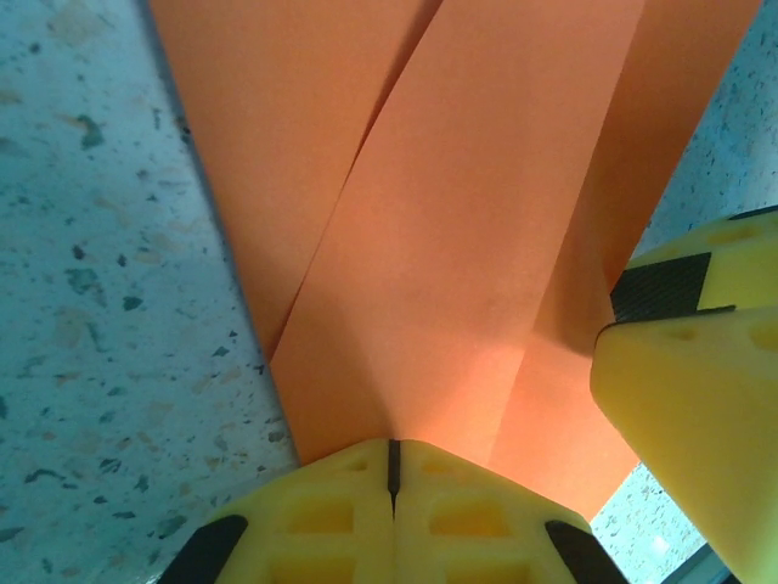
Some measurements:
Operator: How far ahead of the fingertips, in the direction they point, is the creased bright orange paper sheet located at [398, 151]? Give it in m. Round it.
Robot: ~0.01 m
Operator: From the hand camera, give the creased bright orange paper sheet located at [398, 151]'s vertical offset from the gripper centerline. Give it in m. Round it.
Robot: Up 0.06 m
